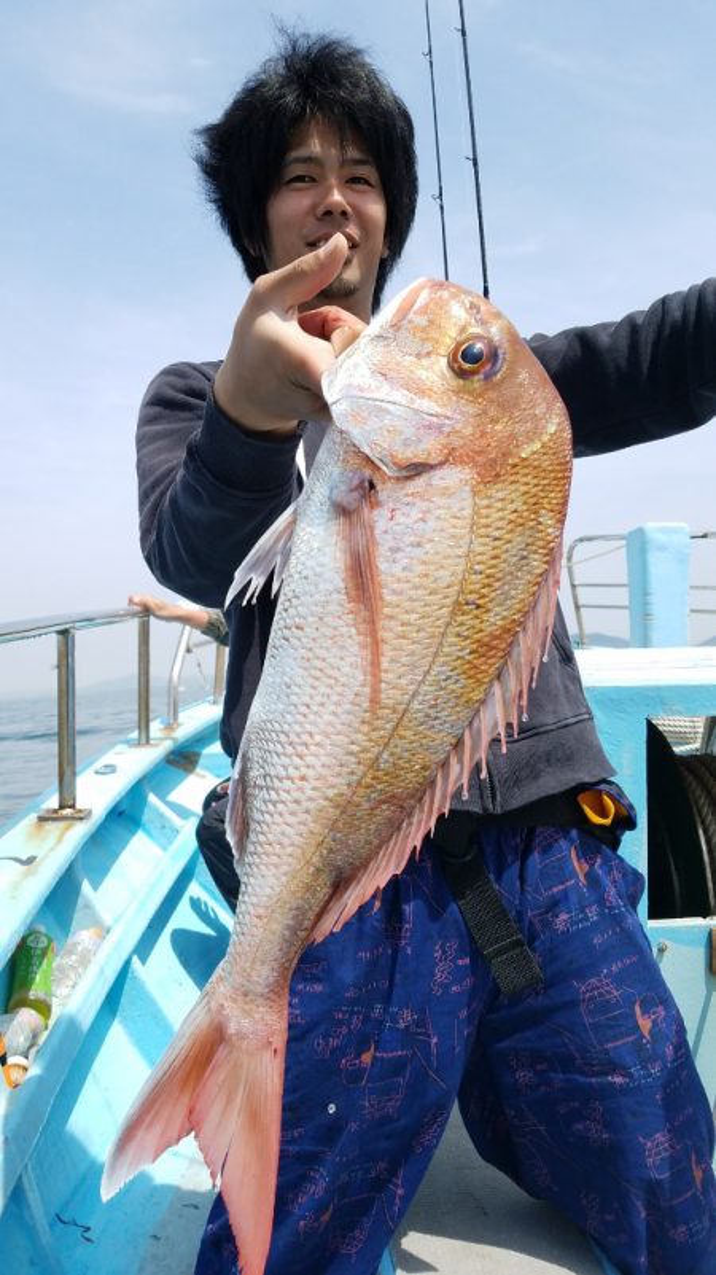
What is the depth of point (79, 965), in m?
2.729
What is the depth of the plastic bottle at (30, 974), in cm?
245.9
